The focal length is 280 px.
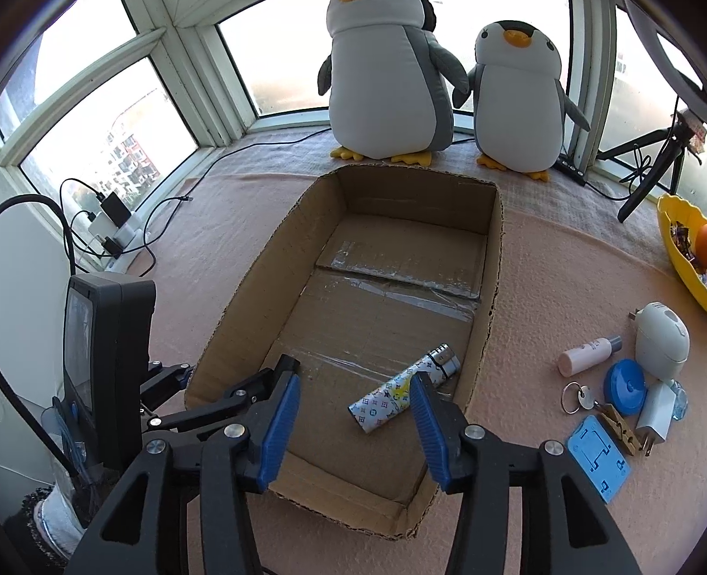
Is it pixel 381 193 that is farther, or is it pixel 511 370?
pixel 381 193

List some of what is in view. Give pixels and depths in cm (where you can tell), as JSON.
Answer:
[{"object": "lighter", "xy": [403, 387]}, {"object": "cardboard box", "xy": [494, 281], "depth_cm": 15.9}]

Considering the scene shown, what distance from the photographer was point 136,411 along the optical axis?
80 mm

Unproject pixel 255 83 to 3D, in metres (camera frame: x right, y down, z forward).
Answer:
(-0.218, -0.464, 0.469)

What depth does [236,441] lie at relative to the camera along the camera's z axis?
0.220ft

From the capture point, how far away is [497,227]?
18.8 cm

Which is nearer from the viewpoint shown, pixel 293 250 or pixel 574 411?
pixel 574 411

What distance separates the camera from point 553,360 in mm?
174

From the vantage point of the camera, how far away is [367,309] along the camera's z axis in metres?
0.230

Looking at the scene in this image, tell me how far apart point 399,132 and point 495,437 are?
0.351m

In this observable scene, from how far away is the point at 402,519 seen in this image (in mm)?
115

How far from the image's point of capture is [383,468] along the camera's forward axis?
0.158m

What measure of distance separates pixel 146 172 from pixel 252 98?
0.292m

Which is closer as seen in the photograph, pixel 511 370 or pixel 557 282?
pixel 511 370

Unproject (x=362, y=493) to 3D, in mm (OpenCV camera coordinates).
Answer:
(6, 135, 146)

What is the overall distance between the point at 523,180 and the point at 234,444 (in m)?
0.392

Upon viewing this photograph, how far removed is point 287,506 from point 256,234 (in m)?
0.294

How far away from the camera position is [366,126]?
32.3 centimetres
